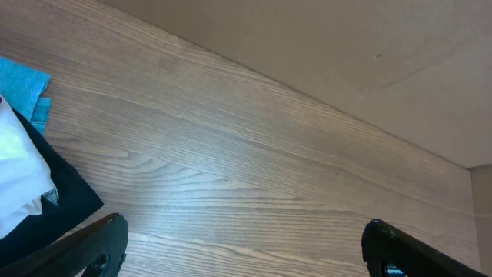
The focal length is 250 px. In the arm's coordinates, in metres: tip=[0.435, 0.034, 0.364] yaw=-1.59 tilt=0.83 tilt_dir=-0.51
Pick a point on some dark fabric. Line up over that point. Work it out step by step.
Dark fabric: pixel (41, 228)
Going straight down, the gripper lands at: (142, 207)
Error right in the picture ~ -0.125 m
Error up in the picture ~ -0.025 m
Picture right, in the arm's axes = (cos(yaw), sin(yaw)) = (cos(-1.59), sin(-1.59)) = (-0.019, -1.000)
Picture up, in the arm's axes = (-sin(yaw), cos(yaw)) = (1.000, -0.019)
Move = error right * picture right + error up * picture up = -0.125 * (-0.019, -1.000) + (-0.025) * (1.000, -0.019) = (-0.023, 0.125) m
Target = tip + move = (0.435, 0.034) + (-0.023, 0.125) = (0.412, 0.159) m
Distance to move = sqrt((-0.023)**2 + 0.125**2) = 0.127 m
Already lined up (within 0.02 m)? 0.127 >= 0.02, so no
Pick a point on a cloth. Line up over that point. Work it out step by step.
Cloth: pixel (26, 181)
Going straight down, the gripper lands at: (142, 207)
Error right in the picture ~ -0.136 m
Error up in the picture ~ 0.029 m
Picture right, in the arm's axes = (cos(yaw), sin(yaw)) = (cos(-1.59), sin(-1.59)) = (-0.019, -1.000)
Picture up, in the arm's axes = (-sin(yaw), cos(yaw)) = (1.000, -0.019)
Move = error right * picture right + error up * picture up = -0.136 * (-0.019, -1.000) + 0.029 * (1.000, -0.019) = (0.032, 0.135) m
Target = tip + move = (0.435, 0.034) + (0.032, 0.135) = (0.467, 0.169) m
Distance to move = sqrt(0.032**2 + 0.135**2) = 0.139 m
Already lined up (within 0.02 m)? 0.139 >= 0.02, so no
